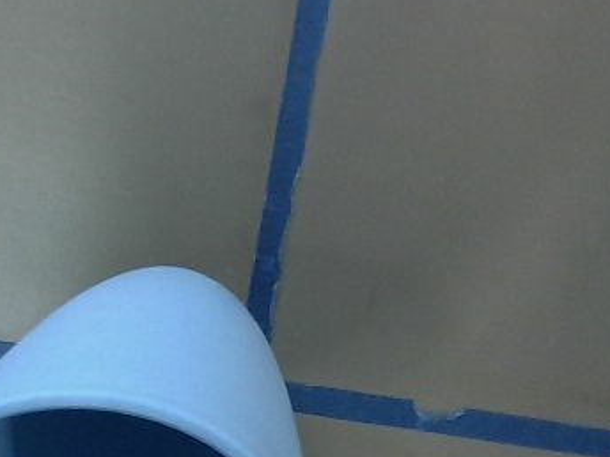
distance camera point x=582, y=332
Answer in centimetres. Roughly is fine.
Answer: Approximately 27 centimetres
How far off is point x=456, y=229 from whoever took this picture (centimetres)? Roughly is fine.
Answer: Approximately 27 centimetres
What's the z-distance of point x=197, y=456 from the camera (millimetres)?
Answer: Approximately 232 millimetres
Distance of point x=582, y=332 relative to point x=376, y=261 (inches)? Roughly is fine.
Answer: Approximately 3 inches
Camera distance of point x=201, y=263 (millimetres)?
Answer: Approximately 261 millimetres
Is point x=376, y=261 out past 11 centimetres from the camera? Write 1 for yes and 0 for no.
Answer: 1
